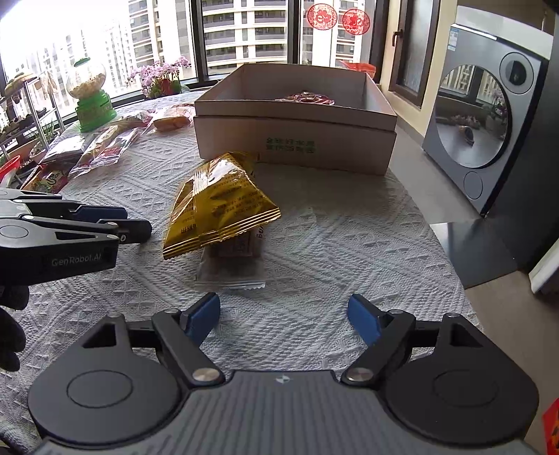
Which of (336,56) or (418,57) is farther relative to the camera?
(336,56)

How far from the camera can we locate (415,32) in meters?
1.118

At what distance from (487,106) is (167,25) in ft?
6.724

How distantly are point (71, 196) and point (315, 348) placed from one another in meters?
0.304

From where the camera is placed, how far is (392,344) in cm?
6.9

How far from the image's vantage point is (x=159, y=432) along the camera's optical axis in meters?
0.035

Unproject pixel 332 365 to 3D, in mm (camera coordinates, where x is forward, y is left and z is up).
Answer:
(130, -28, -71)

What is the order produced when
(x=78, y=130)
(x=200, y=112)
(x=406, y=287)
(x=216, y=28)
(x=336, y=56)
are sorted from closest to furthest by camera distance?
(x=406, y=287) → (x=200, y=112) → (x=78, y=130) → (x=216, y=28) → (x=336, y=56)

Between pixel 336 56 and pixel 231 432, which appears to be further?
pixel 336 56

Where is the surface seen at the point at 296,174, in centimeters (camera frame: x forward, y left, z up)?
(24.5, -1.3, 5.9)

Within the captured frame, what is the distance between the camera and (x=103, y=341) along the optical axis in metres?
0.069

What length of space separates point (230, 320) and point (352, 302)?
2.87 inches

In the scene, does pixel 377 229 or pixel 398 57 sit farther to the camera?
pixel 398 57

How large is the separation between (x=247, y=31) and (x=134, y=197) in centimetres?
187.0

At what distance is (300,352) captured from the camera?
13.6 cm

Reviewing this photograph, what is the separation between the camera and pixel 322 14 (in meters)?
1.350

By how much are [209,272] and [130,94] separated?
2138mm

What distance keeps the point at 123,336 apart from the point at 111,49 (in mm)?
2309

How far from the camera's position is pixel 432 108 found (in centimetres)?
120.0

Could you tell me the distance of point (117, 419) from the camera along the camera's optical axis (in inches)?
1.38

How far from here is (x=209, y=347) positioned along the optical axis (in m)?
0.137

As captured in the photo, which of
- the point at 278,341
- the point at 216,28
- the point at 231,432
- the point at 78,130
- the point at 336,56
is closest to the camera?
the point at 231,432

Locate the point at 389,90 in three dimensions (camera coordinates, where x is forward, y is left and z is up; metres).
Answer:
(1.607, -0.795, 1.088)
